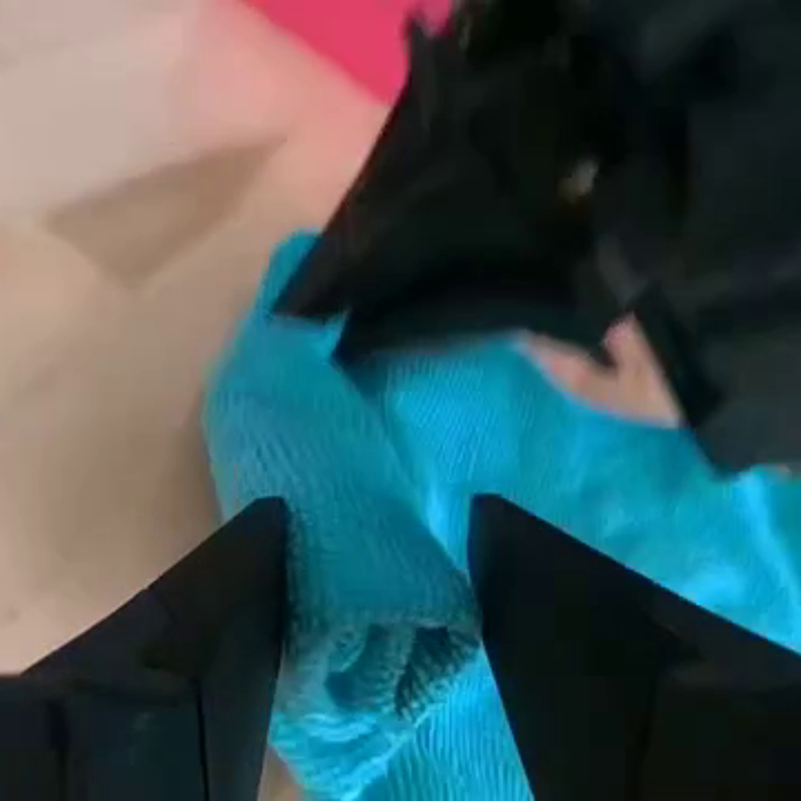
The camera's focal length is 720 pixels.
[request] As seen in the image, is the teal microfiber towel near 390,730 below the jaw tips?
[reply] Yes.
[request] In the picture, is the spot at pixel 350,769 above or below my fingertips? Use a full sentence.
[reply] In the picture, the spot at pixel 350,769 is below the fingertips.
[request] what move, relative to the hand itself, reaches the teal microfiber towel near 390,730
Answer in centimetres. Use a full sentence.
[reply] Expressed in the hand's own frame, the displacement to the teal microfiber towel near 390,730 is 0.1 cm right, 3.2 cm down and 0.9 cm back.
